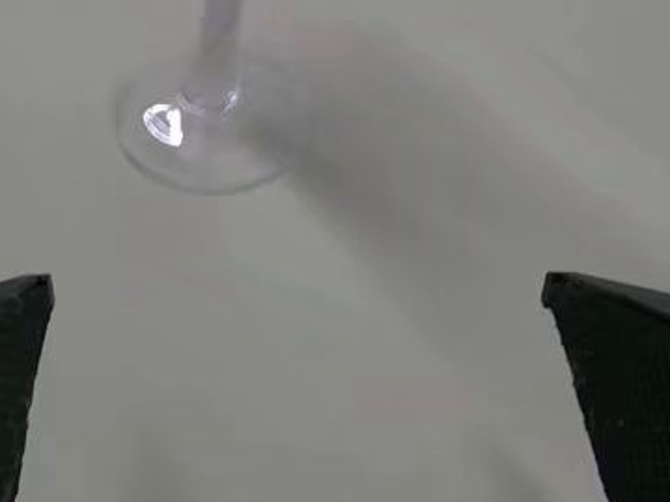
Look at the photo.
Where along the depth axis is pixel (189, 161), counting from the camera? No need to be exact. About 0.25 m.
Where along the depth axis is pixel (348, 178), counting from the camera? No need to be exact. About 0.26 m.
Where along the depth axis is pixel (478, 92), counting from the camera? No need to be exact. About 0.30 m.
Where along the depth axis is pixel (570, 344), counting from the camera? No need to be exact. About 0.10 m.
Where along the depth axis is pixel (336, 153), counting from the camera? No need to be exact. About 0.26 m.
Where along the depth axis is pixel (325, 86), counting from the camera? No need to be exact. About 0.28 m.
